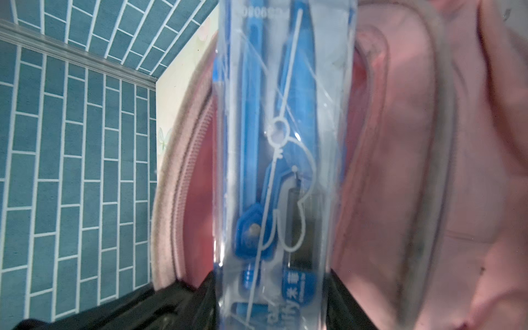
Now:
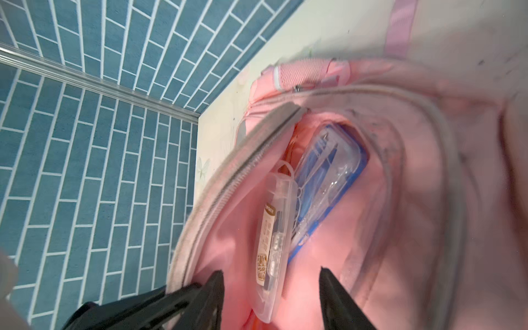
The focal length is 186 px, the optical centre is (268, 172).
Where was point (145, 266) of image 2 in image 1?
[107, 247]
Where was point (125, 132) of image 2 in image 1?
[62, 96]
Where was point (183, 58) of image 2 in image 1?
[128, 4]
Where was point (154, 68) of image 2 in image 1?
[90, 15]
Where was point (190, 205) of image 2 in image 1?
[154, 181]
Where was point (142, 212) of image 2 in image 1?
[96, 190]
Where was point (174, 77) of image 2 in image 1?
[119, 29]
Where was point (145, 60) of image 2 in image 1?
[75, 2]
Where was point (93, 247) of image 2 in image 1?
[36, 231]
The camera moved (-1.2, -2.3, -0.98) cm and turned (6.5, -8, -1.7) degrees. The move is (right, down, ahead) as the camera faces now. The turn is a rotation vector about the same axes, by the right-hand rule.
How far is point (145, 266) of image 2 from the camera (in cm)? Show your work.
Match in image 1: (107, 247)
Lens distortion: small, but non-square pixels can throw off triangulation
Estimated depth ≈ 58.9 cm
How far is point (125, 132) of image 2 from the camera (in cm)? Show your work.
Match in image 1: (62, 96)
Lens distortion: small
Corrected for the turn = (62, 96) rotated by (-6.5, 8, 1.7) degrees = (120, 123)
Shift in y = 123 − 132 = -9 px, too small to triangulate
Estimated depth ≈ 62.1 cm
